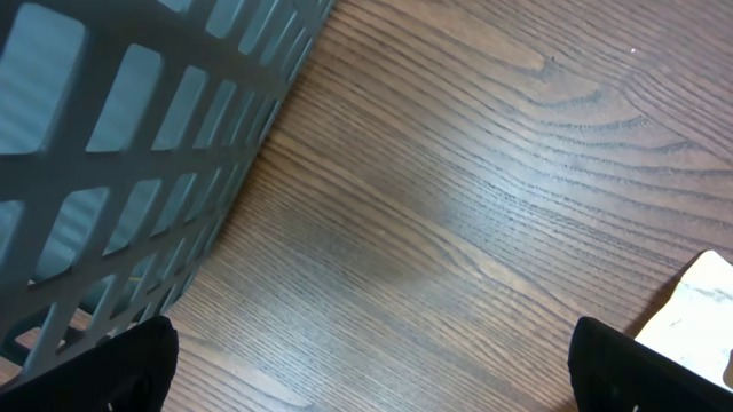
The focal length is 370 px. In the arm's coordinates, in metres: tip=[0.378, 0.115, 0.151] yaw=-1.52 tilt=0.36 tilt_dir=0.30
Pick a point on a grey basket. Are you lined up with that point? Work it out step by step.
Grey basket: pixel (164, 50)
Going straight down, the gripper lands at: (388, 231)
Offset right in the picture ~ -0.049 m
Offset up in the picture ~ 0.071 m
Picture right, in the arm's axes = (cos(yaw), sin(yaw)) = (cos(-1.52), sin(-1.52)) = (0.051, -0.999)
Picture up, in the arm's axes = (-sin(yaw), cos(yaw)) = (0.999, 0.051)
Move = offset right * picture right + offset up * picture up = -0.049 * (0.051, -0.999) + 0.071 * (0.999, 0.051) = (0.068, 0.053) m
Goal = tip + move = (0.378, 0.115) + (0.068, 0.053) = (0.446, 0.168) m
Distance to move = sqrt(0.068**2 + 0.053**2) = 0.086 m
Lined up (within 0.02 m)? 0.086 >= 0.02, so no
